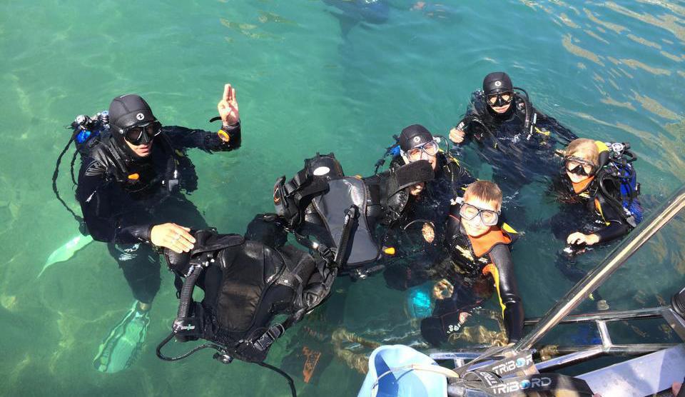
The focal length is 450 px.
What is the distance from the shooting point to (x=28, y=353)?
430cm

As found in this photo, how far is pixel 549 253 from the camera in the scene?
5289 millimetres

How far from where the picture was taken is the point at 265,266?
4.00 m

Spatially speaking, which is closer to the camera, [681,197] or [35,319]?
[681,197]

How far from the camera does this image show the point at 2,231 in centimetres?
515

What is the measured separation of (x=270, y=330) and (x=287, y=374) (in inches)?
33.0

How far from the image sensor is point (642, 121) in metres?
7.43

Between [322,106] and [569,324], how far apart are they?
4.53m

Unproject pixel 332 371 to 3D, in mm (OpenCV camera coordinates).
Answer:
(-97, 1625, 4184)

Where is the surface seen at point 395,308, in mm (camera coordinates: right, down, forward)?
(560, 1154, 4695)

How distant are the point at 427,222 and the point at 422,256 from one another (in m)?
0.44

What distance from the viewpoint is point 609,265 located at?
81.9 inches

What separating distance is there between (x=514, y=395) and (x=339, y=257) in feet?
6.30

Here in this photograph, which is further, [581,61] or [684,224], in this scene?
[581,61]

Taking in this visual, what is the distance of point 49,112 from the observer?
21.0 ft

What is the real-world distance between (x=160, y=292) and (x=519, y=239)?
4203mm

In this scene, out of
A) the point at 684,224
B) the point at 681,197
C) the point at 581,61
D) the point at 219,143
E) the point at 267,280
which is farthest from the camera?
the point at 581,61

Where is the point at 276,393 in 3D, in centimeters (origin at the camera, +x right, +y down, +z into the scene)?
(-60, 178, 408)

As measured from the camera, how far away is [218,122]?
6.79 m

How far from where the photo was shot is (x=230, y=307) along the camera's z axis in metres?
3.84

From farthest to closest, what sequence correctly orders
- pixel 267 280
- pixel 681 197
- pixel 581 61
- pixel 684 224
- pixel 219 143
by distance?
1. pixel 581 61
2. pixel 684 224
3. pixel 219 143
4. pixel 267 280
5. pixel 681 197

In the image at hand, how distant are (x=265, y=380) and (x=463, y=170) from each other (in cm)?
310

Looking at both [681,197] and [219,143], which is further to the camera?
[219,143]
